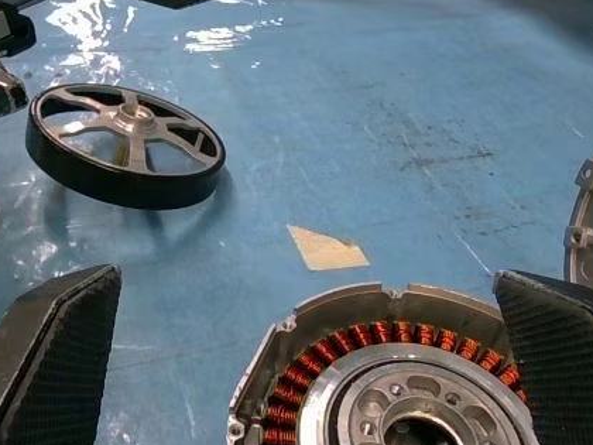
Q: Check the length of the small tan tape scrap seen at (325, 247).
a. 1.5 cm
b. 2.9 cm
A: b
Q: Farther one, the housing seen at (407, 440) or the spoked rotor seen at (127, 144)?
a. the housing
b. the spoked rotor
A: b
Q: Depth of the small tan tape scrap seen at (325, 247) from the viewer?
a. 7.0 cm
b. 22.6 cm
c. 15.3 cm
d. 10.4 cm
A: b
